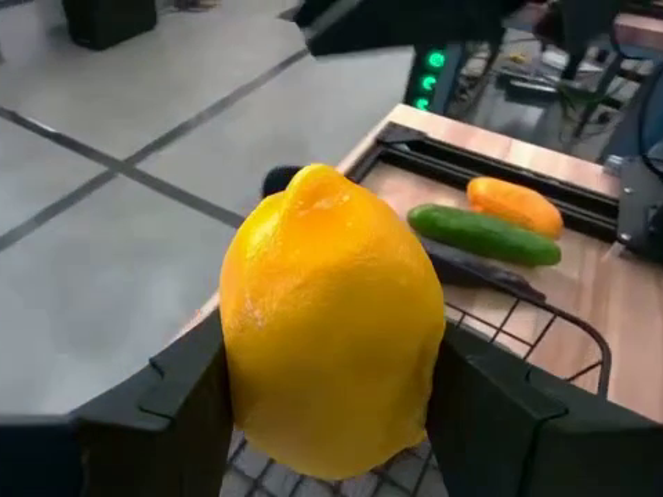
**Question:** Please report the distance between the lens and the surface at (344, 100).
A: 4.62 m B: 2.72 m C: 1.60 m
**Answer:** B

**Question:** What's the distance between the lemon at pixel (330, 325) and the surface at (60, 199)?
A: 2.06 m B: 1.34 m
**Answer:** A

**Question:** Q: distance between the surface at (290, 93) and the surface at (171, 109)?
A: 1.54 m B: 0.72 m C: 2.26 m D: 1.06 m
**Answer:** B

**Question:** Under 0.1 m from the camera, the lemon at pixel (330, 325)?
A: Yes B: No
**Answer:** A

